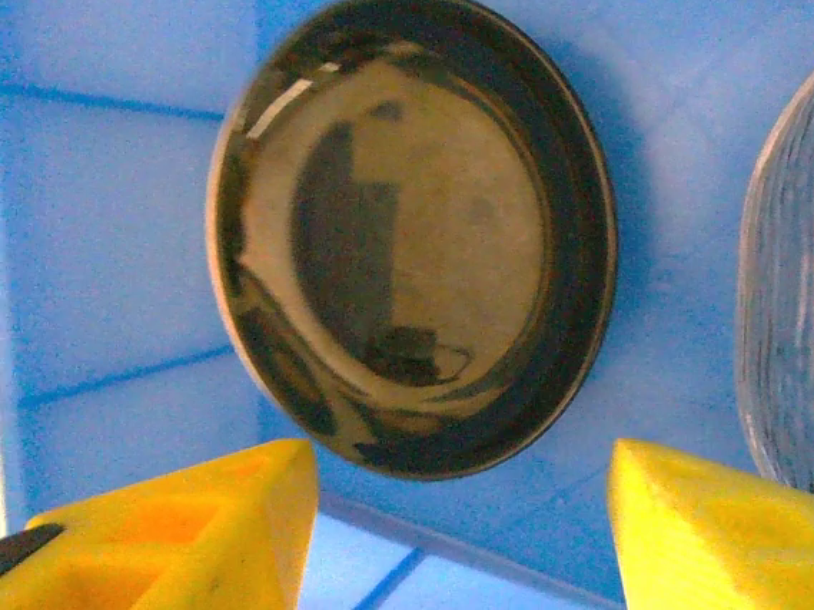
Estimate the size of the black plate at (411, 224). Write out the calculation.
Actual size ~ 13.9 cm
Edges: (258, 75), (575, 392)
Size in pixels = sqrt((575 - 258)**2 + (392 - 75)**2) = 448 px
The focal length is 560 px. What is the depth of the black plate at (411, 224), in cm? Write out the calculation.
Depth = focal length * actual size / size in pixels = 560 * 13.9 / 448 = 17.4 cm
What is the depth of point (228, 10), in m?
0.210
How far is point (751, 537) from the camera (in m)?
0.071
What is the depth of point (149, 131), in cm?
19.5
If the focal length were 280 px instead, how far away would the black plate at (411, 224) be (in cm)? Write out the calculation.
Depth = focal length * actual size / size in pixels = 280 * 13.9 / 448 = 8.7 cm
